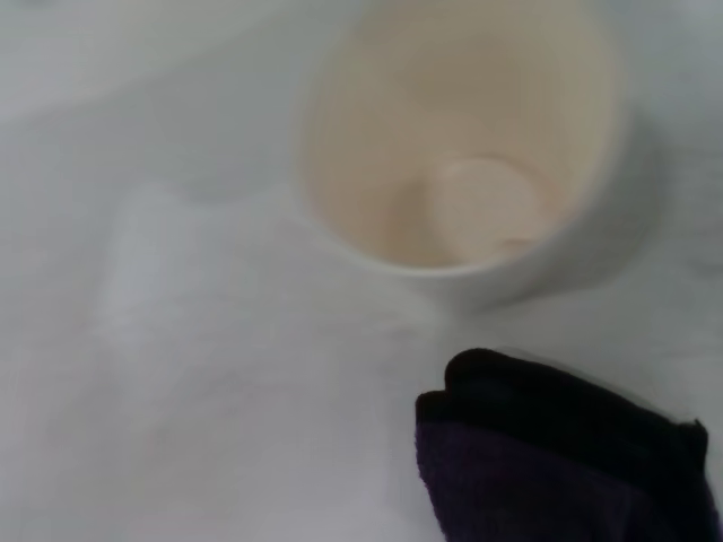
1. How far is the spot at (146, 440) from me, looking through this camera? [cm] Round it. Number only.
27
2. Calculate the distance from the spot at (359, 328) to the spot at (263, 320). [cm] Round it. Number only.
4
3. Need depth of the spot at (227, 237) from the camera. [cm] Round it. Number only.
28
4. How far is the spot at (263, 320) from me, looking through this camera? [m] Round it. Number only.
0.27
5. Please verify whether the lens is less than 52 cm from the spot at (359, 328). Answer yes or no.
yes
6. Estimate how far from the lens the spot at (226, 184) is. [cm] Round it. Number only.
29
